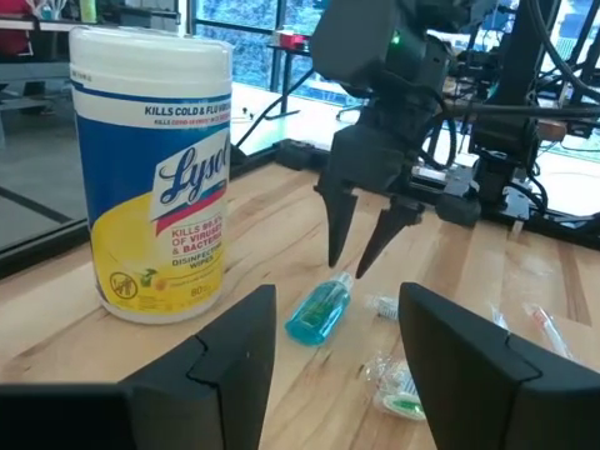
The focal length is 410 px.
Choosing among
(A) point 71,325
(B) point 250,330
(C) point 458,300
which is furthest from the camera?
(C) point 458,300

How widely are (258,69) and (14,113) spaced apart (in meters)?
2.66

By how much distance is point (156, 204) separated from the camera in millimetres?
278

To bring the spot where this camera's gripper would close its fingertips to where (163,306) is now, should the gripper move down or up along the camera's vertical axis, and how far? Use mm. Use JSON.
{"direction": "down", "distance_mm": 44}

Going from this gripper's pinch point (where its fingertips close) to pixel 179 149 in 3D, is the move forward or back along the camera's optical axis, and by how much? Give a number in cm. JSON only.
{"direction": "forward", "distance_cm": 15.8}

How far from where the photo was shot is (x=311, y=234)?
504 millimetres

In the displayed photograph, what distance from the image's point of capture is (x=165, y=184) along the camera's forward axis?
274mm

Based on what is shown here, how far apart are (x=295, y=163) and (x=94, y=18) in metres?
3.48

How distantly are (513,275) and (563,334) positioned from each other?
10.0 centimetres

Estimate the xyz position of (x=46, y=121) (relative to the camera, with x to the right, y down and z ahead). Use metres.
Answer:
(-2.362, -0.962, 3.786)

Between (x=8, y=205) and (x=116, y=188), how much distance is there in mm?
2528

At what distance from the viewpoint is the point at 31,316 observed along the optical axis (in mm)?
320

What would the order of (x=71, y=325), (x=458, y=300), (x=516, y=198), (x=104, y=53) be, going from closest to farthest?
1. (x=104, y=53)
2. (x=71, y=325)
3. (x=458, y=300)
4. (x=516, y=198)

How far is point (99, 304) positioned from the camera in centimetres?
34.2

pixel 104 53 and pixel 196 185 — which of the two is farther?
pixel 196 185

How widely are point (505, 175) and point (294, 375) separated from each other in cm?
46.2

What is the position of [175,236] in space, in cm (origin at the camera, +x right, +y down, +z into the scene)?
(-9.0, 0.9, 29.4)

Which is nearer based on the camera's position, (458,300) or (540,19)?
(458,300)

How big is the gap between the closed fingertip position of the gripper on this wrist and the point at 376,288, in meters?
0.32

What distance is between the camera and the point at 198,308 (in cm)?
33.6

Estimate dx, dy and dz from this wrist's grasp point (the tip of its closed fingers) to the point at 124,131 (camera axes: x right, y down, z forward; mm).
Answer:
(-122, -79, 146)

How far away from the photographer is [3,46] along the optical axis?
3000 mm

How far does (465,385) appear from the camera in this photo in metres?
0.07

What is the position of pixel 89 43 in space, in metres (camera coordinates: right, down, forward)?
(-0.126, -0.109, 0.242)

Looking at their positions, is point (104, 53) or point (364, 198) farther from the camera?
point (364, 198)

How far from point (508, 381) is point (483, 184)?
609mm

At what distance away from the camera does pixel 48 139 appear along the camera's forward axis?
3.38 meters
